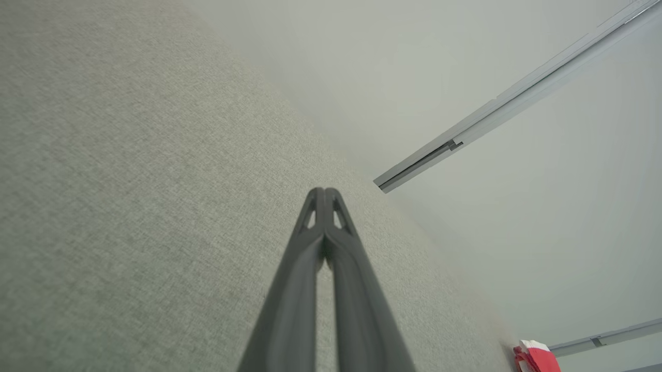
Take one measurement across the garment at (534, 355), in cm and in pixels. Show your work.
Actual size ≈ 6.9 cm
Opposite edges: (514, 355), (554, 355)
Size in pixels = 554 − 514 = 40 px
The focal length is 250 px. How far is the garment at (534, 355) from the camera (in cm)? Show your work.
Depth = focal length × actual size / size in pixels = 250 × 6.9 / 40 = 43.1 cm
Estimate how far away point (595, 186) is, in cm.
66.3
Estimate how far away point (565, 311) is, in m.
0.930
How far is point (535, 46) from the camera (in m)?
0.531
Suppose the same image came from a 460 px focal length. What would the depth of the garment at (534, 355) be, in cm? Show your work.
Depth = focal length × actual size / size in pixels = 460 × 6.9 / 40 = 79.3 cm
